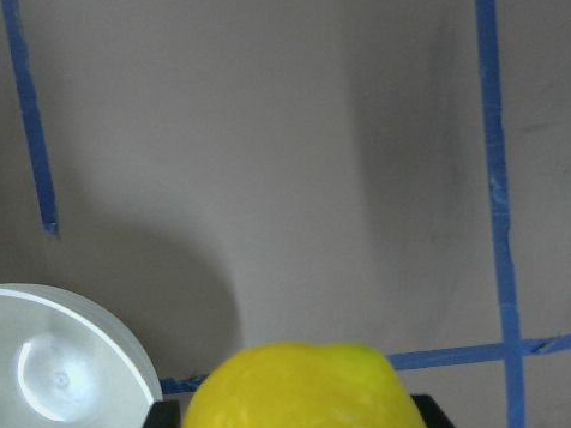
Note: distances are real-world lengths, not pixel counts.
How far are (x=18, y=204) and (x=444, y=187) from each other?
233mm

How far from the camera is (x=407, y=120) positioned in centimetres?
29.8

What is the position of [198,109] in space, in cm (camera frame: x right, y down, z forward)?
(-4.6, -5.6, 29.6)

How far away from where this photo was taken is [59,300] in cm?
25.0

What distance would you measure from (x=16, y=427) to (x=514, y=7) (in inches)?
14.15

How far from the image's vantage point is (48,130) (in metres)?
0.30

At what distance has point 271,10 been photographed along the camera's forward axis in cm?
28.9

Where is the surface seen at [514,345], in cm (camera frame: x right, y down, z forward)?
(12.6, 7.3, 31.7)

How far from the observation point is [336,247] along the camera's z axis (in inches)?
12.13

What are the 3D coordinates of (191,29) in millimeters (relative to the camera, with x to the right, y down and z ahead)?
(-49, -96, 290)

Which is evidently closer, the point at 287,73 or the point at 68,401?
the point at 287,73

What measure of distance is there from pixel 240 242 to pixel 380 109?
0.10 m

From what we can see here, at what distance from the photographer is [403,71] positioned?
11.58 inches

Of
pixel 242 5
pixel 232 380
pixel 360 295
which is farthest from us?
pixel 360 295

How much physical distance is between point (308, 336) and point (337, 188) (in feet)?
0.28

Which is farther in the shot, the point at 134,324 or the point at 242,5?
the point at 134,324

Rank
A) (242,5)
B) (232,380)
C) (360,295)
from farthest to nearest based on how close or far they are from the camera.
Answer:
1. (360,295)
2. (242,5)
3. (232,380)

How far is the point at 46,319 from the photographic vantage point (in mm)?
310

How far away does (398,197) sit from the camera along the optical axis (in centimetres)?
30.4

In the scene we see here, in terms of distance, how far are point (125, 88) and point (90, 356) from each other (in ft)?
0.50

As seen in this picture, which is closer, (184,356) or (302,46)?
(302,46)

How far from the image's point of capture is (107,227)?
0.30 meters

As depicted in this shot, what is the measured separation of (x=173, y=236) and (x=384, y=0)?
0.17 metres
